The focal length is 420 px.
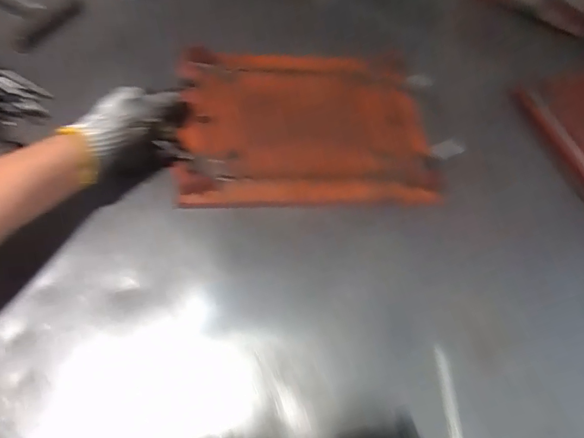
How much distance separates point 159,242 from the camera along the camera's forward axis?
435 mm

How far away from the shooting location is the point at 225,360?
0.390 metres

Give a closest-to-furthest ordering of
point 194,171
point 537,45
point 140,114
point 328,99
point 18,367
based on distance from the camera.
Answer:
point 18,367, point 140,114, point 194,171, point 328,99, point 537,45

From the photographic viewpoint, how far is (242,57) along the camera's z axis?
0.578 meters

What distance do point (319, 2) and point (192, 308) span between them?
56.9 cm

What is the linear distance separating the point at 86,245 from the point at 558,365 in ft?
1.712

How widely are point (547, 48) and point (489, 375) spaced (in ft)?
2.084

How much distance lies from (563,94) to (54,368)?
68.1 cm

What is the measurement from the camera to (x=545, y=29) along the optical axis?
766mm

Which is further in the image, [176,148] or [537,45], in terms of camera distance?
[537,45]

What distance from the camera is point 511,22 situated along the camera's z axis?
0.788 metres

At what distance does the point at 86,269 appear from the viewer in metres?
0.414

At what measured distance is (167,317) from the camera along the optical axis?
405 millimetres

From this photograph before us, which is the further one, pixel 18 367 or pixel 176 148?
pixel 176 148

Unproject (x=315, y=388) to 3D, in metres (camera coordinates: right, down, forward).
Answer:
(0.021, 0.154, 0.383)

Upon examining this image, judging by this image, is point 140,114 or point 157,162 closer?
point 140,114

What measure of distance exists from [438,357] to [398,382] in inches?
1.83

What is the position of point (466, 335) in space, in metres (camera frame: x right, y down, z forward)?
(0.195, 0.130, 0.472)

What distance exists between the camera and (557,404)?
44.7cm

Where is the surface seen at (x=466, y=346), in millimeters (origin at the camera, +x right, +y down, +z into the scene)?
(194, 142, 469)

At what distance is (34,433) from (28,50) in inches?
18.33

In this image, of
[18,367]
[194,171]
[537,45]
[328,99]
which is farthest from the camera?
[537,45]

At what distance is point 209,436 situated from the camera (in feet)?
1.180
